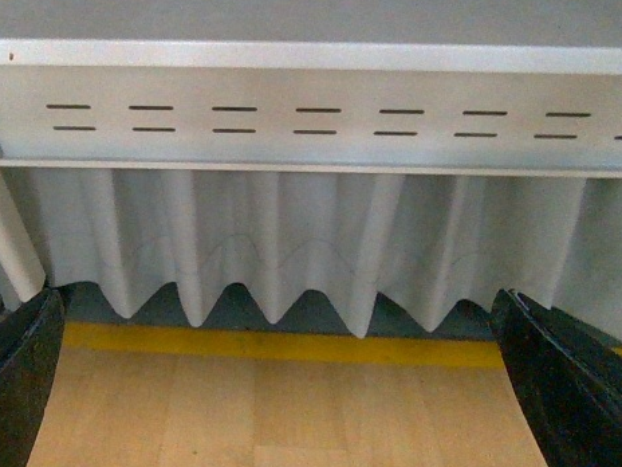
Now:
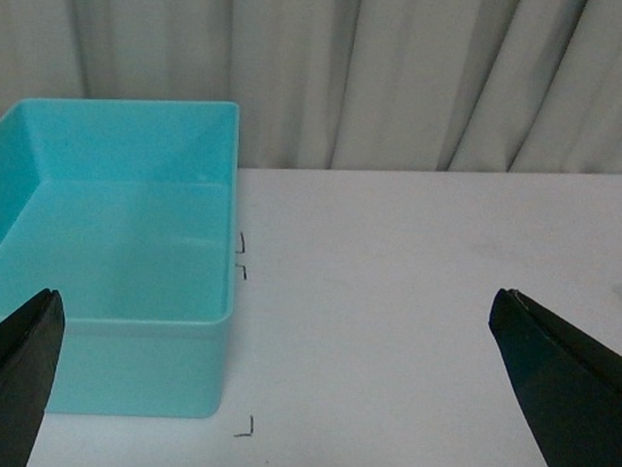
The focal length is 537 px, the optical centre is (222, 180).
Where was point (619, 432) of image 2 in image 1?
on the gripper
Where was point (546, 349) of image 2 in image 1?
on the gripper
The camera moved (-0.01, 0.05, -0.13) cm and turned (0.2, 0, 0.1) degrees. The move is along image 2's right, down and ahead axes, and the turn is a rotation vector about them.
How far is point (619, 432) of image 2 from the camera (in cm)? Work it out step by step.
Match in image 1: it moves with the camera, so can't triangulate
Depth by eye ≈ 7.3 cm
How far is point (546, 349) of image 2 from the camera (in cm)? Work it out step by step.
Match in image 1: it moves with the camera, so can't triangulate
Depth by eye ≈ 8.6 cm
